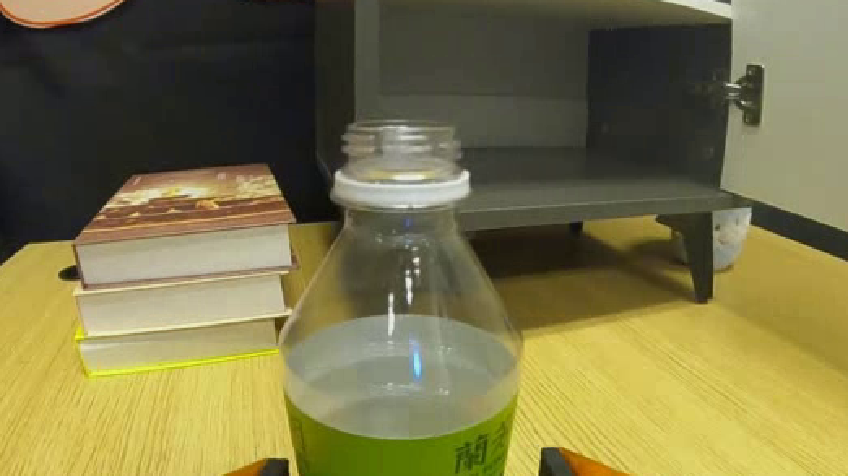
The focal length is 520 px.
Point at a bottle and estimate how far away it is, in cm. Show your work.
Location: (398, 337)
Edge pixels: (285, 380), (517, 380)
Size in the image = 517 − 285 = 232 px
Physical size ≈ 5.3 cm
Depth = focal length × physical size ÷ size in the image = 520 × 5.3 ÷ 232 = 11.9 cm
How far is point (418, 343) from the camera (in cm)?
10.8
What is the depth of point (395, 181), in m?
0.11
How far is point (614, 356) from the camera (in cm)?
36.7
